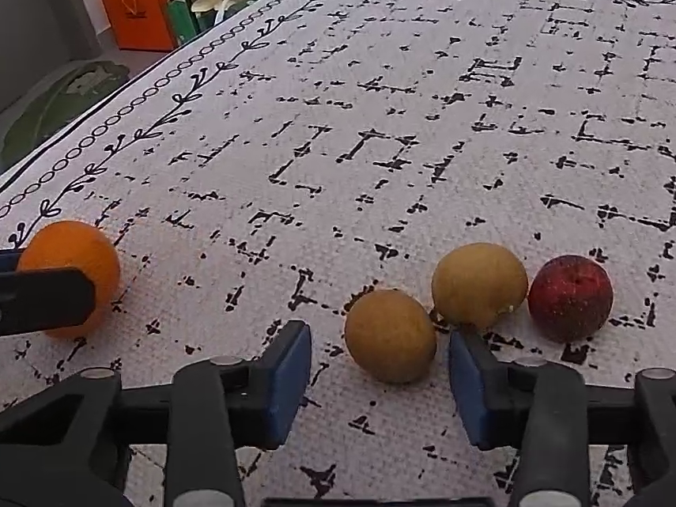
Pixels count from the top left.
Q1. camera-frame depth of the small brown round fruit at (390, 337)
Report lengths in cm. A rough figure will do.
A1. 16 centimeters

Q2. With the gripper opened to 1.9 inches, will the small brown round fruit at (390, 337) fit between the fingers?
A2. Yes

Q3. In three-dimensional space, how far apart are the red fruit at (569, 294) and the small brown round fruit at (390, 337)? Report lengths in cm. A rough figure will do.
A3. 5 centimeters

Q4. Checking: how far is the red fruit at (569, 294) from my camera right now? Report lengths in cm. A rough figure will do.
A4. 16 centimeters

